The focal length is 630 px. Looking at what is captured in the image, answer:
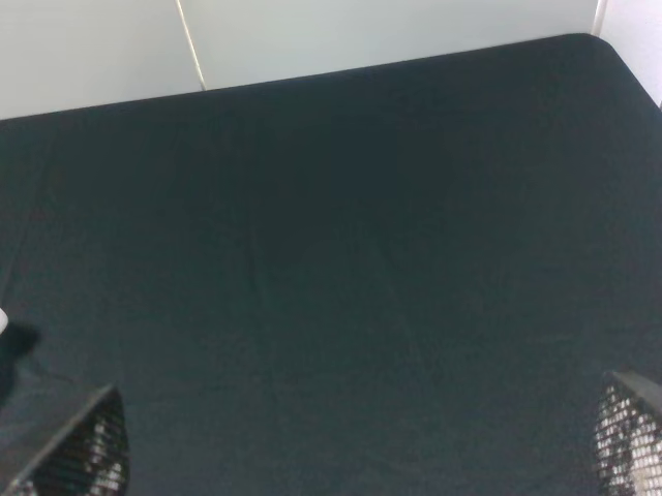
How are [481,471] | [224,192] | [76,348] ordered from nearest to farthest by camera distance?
[481,471] → [76,348] → [224,192]

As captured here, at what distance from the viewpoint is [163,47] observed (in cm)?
62.3

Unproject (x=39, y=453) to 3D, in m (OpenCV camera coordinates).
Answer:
(-0.036, 0.025, 0.079)

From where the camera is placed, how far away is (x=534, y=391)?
1.280 ft

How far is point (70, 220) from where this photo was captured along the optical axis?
53.0 centimetres

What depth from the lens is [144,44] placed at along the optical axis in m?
0.619

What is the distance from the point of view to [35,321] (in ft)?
1.516

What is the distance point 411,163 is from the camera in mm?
545

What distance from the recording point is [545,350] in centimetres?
40.8

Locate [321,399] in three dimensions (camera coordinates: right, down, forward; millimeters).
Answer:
(-8, 96, 401)

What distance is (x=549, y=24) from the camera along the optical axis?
0.646 metres

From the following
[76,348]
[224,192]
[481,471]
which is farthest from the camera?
[224,192]

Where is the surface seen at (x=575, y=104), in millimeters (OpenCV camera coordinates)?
(220, -131, 578)

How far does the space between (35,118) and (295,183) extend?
28.9 centimetres

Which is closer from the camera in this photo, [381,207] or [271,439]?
[271,439]

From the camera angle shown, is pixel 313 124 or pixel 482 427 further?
pixel 313 124

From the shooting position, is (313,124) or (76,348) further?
(313,124)

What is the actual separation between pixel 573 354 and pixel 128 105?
47.3 centimetres

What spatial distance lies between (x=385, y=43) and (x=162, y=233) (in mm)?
303

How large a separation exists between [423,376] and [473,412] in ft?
0.125

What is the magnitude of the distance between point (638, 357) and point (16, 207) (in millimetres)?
497

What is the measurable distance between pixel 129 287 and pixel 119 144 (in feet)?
0.591

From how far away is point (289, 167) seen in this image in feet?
1.817
